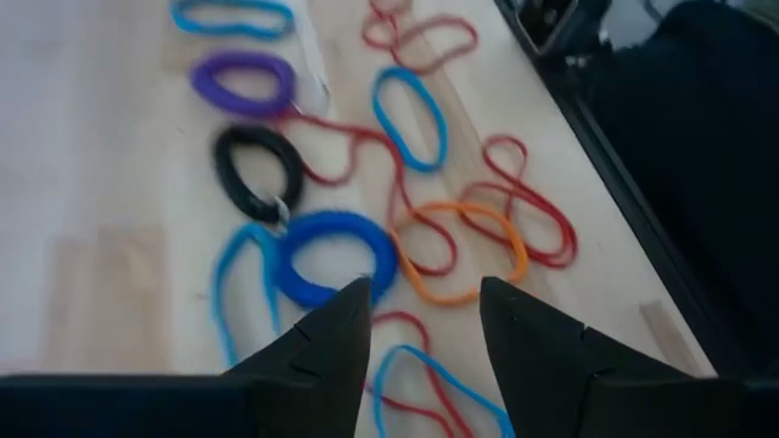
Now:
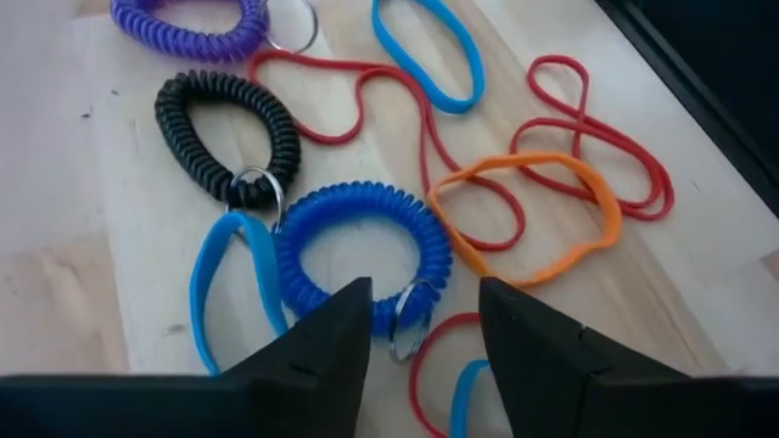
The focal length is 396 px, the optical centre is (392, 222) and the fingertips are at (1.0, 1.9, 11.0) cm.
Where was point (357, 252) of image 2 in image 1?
[331, 260]
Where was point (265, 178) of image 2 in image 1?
[278, 202]
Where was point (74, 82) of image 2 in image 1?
[157, 120]
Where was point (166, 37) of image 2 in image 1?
[222, 97]
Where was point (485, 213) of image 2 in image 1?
[428, 245]
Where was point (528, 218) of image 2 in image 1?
[460, 253]
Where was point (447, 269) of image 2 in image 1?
[391, 282]
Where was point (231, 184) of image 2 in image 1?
[255, 203]
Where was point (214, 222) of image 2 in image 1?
[239, 228]
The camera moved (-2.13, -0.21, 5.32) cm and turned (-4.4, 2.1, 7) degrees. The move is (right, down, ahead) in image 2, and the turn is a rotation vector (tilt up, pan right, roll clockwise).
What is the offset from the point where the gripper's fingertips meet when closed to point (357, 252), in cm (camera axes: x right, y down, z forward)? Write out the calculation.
Same point in image 1: (331, 260)
Lens distortion: small
With the camera's turn undone = (331, 260) rotated by (4.4, -2.1, -7) degrees = (320, 238)
Shift in x = 320 - 357 = -37 px
Pixels from centre = 320 - 392 = -72 px
Depth = (focal length * move right - pixels from centre * move ahead) / shift = (396 * (-2.13) - (-72) * 5.32) / (-37) = (-843.48 - (-383.04)) / (-37) = -460.44 / (-37) = 12.4 cm
Right of the camera = (x - centre x) * depth / focal length = (357 - 392) * 12.4 / 396 = -1.1 cm
Down from the camera = (y - centre y) * depth / focal length = (252 - 222) * 12.4 / 396 = 0.9 cm
Offset = (right, down, depth) - fingertips = (-1.1, 0.9, 12.4) - (1.0, 1.9, 11.0) = (-2.1, -1.0, 1.4) cm
Between the fingers? no
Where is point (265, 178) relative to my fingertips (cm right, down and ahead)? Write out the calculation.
Same point in image 1: (278, 202)
Lens distortion: small
With the camera's turn undone = (278, 202) rotated by (4.4, -2.1, -7) degrees = (258, 186)
Shift in y = 186 - 178 = 8 px, too small to triangulate
Estimated depth ~ 12.6 cm
Right of the camera = (x - centre x) * depth / focal length = (265 - 392) * 12.6 / 396 = -4.0 cm
Down from the camera = (y - centre y) * depth / focal length = (178 - 222) * 12.6 / 396 = -1.4 cm
Offset = (right, down, depth) - fingertips = (-4.0, -1.4, 12.6) - (1.0, 1.9, 11.0) = (-5.0, -3.3, 1.6) cm
Between the fingers? no
